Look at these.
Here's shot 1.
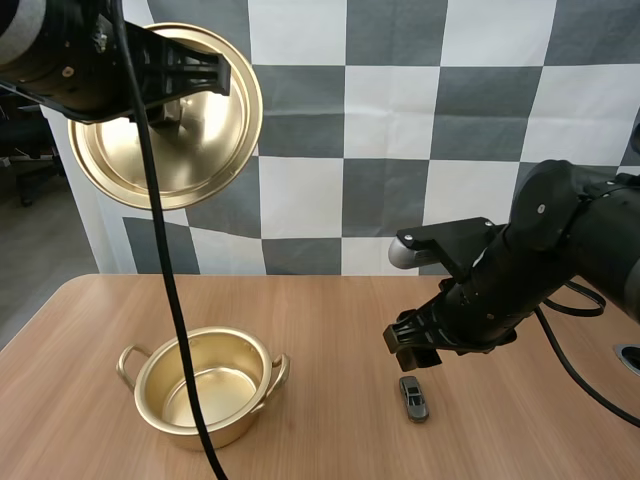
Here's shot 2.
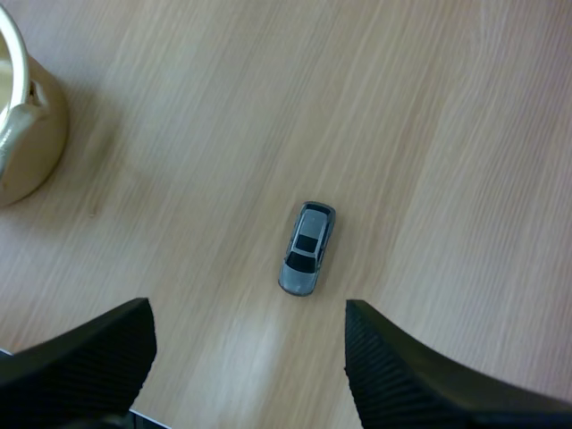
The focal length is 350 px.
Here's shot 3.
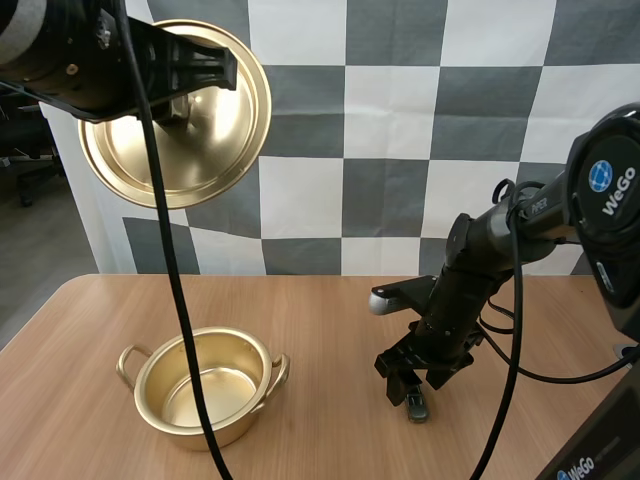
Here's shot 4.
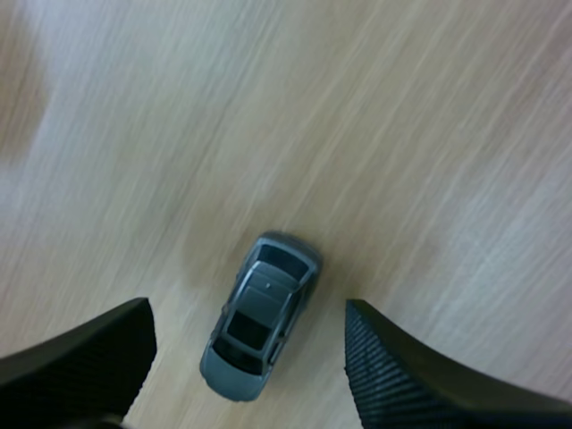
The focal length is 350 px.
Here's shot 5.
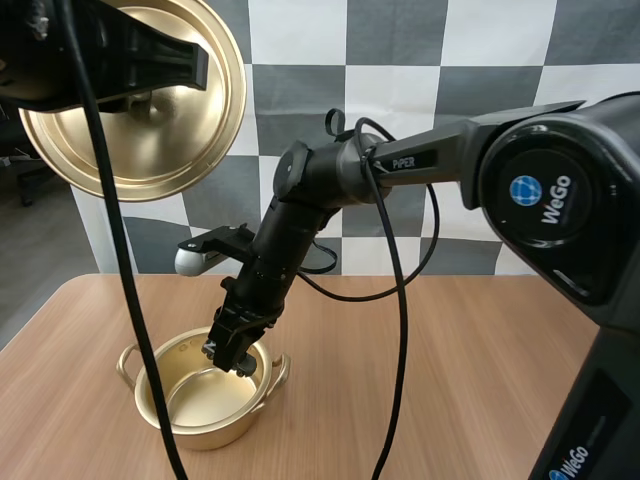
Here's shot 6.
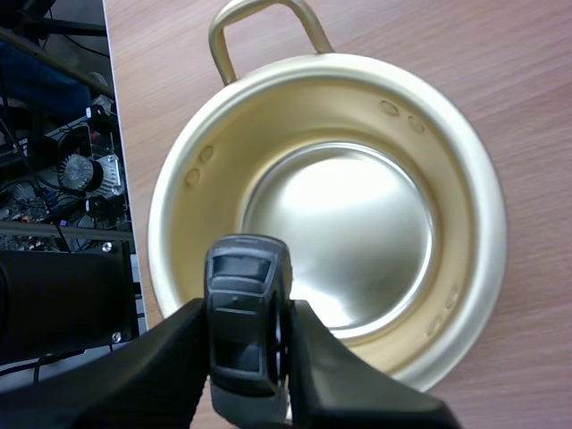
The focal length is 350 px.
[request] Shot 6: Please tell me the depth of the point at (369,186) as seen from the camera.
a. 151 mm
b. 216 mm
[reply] b
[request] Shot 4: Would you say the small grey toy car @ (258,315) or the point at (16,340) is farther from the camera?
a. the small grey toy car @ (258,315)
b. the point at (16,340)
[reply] b
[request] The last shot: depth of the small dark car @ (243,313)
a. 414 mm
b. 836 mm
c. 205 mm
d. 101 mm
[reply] d
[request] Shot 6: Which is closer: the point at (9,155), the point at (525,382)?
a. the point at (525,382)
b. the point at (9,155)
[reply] a
